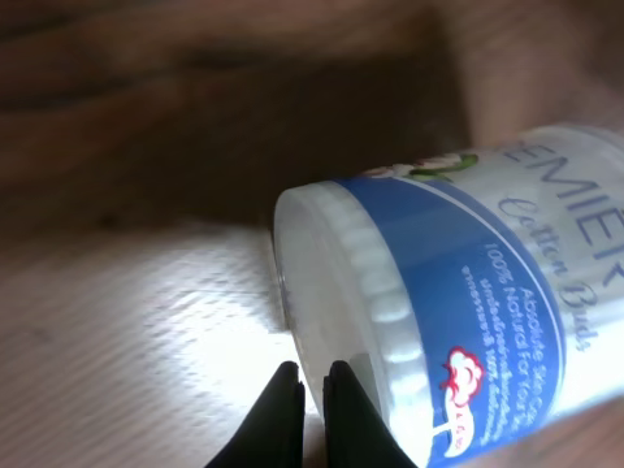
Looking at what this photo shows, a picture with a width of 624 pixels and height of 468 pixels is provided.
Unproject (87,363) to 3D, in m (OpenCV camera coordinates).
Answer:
(-0.067, 0.039, 0.126)

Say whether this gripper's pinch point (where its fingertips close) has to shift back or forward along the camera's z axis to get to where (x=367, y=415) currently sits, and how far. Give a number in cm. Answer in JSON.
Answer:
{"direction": "back", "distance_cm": 2.7}

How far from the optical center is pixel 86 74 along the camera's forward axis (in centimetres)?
10.7

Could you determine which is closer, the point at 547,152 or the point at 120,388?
the point at 547,152

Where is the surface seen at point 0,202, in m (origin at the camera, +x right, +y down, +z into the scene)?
(-0.080, -0.008, 0.108)

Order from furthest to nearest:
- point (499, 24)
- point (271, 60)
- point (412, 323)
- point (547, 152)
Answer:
point (499, 24) > point (271, 60) > point (547, 152) > point (412, 323)

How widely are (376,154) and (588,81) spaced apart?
9.9cm

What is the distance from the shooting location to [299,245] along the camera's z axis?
4.31 inches

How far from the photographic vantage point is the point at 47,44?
0.103 m

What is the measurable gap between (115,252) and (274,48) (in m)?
0.075

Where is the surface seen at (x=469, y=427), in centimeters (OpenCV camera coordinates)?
(3.0, 3.7, 8.0)

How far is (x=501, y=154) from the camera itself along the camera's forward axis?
100 mm

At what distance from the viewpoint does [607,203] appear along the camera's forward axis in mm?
89

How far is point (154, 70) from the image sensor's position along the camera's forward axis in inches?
4.44

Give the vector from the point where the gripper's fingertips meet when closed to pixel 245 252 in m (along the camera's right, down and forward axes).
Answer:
(-0.021, -0.028, 0.040)

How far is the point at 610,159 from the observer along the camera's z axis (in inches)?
3.76

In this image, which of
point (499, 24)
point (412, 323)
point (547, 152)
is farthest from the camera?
point (499, 24)

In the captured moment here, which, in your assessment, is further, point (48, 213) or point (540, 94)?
point (540, 94)

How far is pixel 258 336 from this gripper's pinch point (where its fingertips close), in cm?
5.2

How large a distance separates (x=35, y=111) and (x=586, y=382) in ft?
0.469

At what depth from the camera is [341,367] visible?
0.287ft

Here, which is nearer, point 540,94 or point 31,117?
point 31,117

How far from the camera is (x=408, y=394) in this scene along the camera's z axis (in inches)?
2.93

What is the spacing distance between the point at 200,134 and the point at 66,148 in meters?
0.035

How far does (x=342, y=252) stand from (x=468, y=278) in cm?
2.4

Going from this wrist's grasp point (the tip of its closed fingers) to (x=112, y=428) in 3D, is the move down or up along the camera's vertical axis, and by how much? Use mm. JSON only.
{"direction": "down", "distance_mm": 28}
